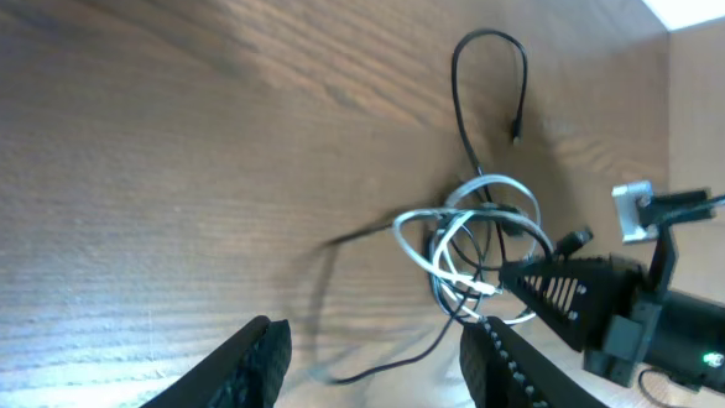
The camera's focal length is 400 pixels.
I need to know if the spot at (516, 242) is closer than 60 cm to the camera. yep
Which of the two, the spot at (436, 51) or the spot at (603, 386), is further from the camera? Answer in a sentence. Of the spot at (436, 51) and the spot at (603, 386), the more distant from the viewpoint is the spot at (603, 386).
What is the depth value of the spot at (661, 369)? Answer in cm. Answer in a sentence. Along the camera's viewing axis, the spot at (661, 369) is 25.2 cm out.
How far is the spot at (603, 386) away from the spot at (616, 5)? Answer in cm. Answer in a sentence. From the spot at (603, 386) to the spot at (616, 5) it is 61.4 cm.
